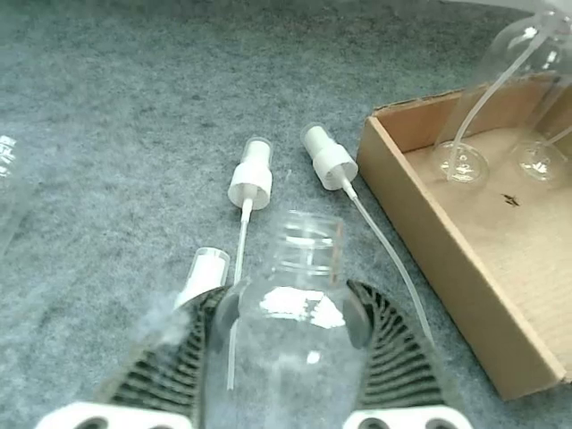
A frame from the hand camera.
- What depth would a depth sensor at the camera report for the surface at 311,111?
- about 283 millimetres
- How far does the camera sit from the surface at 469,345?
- about 196 millimetres
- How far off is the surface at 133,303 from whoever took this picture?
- about 194 millimetres
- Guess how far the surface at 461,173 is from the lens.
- about 259 millimetres
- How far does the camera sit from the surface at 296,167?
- about 252 millimetres
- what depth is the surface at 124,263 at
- about 205 millimetres
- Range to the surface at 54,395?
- about 169 millimetres
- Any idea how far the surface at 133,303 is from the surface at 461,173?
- about 207 millimetres
